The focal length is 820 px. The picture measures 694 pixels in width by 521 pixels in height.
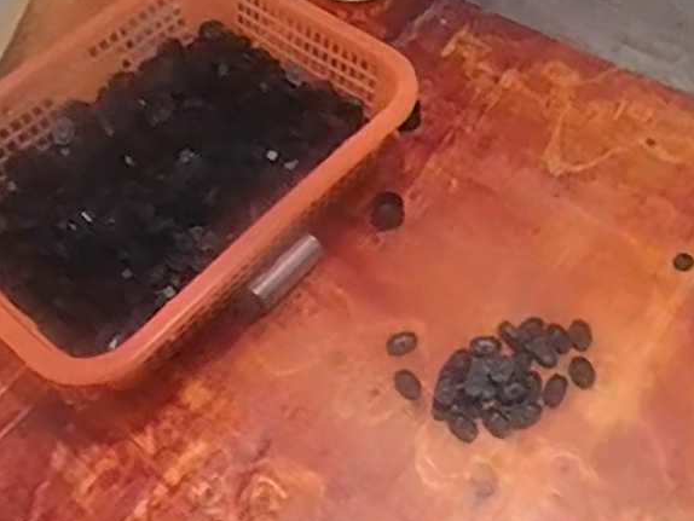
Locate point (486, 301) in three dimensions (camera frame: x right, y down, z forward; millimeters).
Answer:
(101, 30, 588)

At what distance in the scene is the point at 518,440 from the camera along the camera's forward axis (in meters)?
0.530

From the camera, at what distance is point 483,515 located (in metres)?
0.505

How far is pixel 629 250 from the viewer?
61.0 cm

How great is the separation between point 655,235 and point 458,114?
189 mm

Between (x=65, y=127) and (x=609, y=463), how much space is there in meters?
0.478

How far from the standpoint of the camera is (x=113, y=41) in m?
0.670

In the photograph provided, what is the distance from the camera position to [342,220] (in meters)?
0.635

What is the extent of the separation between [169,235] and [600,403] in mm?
328

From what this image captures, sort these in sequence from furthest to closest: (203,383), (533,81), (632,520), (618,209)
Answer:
1. (533,81)
2. (618,209)
3. (203,383)
4. (632,520)

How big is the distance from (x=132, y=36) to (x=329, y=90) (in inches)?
6.62

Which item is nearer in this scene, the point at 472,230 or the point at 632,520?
the point at 632,520

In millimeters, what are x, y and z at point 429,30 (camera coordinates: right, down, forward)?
(75, -206, 747)

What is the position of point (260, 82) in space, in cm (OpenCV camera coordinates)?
(-6.8, -14.0, 65.4)

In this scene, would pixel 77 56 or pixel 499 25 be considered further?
pixel 499 25

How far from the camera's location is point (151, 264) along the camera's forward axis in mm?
592

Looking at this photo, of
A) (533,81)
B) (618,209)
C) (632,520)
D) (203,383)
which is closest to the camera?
(632,520)

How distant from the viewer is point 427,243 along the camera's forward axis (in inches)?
24.81

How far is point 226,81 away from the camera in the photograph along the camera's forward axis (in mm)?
656

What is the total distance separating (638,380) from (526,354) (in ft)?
0.251

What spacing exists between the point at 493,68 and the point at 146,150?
30.5 cm

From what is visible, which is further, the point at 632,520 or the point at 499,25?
the point at 499,25

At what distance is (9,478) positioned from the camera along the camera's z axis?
0.532 metres
